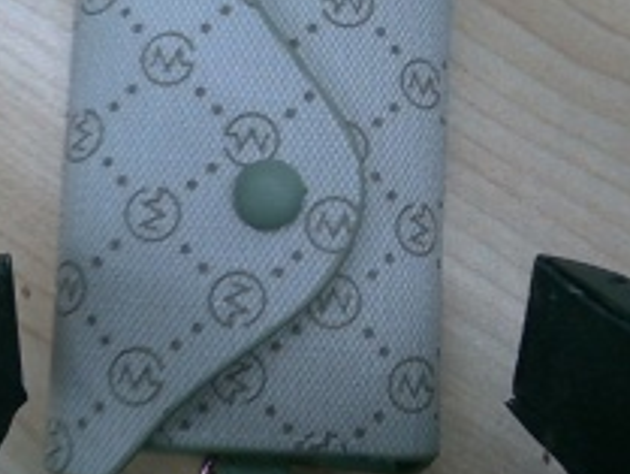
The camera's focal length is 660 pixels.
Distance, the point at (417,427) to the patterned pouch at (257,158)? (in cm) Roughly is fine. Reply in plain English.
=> Approximately 5 cm.
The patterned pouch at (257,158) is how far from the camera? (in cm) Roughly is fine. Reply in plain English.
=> Its depth is about 10 cm.
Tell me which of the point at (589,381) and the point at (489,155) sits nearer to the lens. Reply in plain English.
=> the point at (589,381)
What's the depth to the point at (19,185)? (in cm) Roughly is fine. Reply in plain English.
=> It's about 12 cm away.
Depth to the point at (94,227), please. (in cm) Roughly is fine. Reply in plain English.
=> Estimated at 10 cm.
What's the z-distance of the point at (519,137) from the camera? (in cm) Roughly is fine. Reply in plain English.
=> 13 cm.
